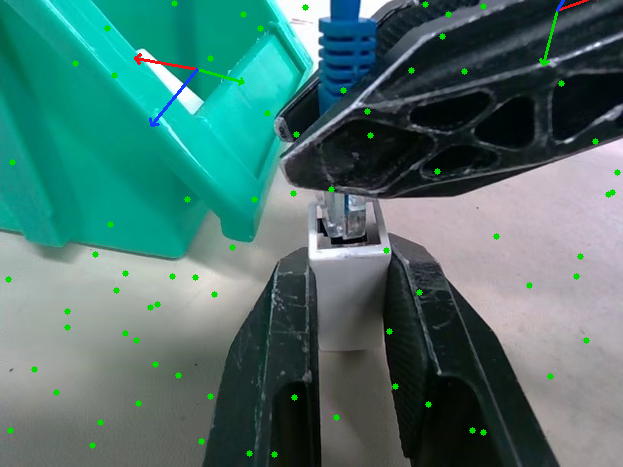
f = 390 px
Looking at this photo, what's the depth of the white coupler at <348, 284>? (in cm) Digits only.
8.4
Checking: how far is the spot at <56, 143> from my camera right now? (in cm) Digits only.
8.7
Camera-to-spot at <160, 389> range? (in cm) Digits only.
8.6
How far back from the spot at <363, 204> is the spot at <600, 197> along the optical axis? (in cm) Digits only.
7.4
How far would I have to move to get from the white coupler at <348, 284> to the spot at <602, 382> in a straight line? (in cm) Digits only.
6.9
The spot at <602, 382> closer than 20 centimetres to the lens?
yes
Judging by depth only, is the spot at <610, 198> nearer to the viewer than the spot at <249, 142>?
no
